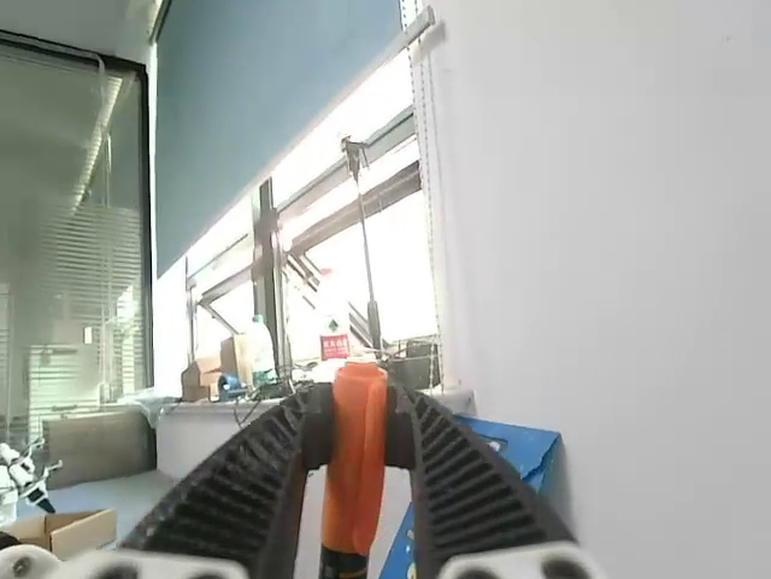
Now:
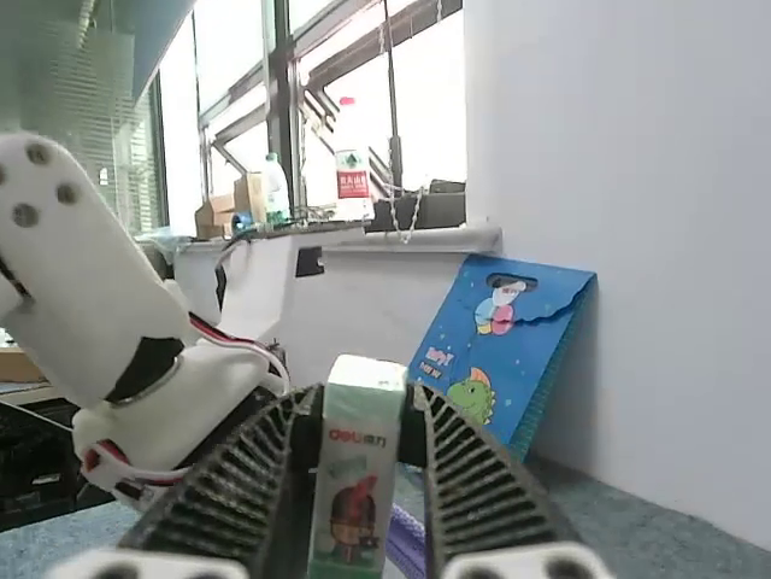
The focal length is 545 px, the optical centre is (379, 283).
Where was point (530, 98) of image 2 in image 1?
[485, 279]
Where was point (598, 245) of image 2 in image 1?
[557, 408]
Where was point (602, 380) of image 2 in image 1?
[579, 538]
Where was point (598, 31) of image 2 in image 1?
[533, 230]
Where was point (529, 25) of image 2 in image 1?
[478, 222]
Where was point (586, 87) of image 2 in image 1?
[529, 273]
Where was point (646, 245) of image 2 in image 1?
[597, 408]
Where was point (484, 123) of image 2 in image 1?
[449, 298]
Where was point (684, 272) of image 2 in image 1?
[633, 432]
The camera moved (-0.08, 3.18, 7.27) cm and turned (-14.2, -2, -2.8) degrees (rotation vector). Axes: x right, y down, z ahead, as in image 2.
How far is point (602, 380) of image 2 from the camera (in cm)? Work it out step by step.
Match in image 1: (579, 538)
Lens distortion: small
Without the rotation = (579, 538) rotated by (14.2, 2, 2.8) degrees = (575, 399)
Disparity in x = 575 - 602 = -27 px
Pixels from centre = 575 - 379 = 196 px
Depth = (focal length * move right - pixels from centre * move ahead) / disparity = (545 * (-0.08) - 196 * 7.27) / (-27) = (-43.6 - 1424.92) / (-27) = -1468.52 / (-27) = 54.4 cm
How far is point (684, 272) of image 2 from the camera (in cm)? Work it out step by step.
Match in image 1: (633, 432)
Lens distortion: small
Without the rotation = (633, 432) rotated by (14.2, 2, 2.8) degrees = (642, 307)
Disparity in x = 642 - 684 = -42 px
Pixels from centre = 642 - 379 = 263 px
Depth = (focal length * move right - pixels from centre * move ahead) / disparity = (545 * (-0.08) - 263 * 7.27) / (-42) = (-43.6 - 1912.01) / (-42) = -1955.61 / (-42) = 46.6 cm
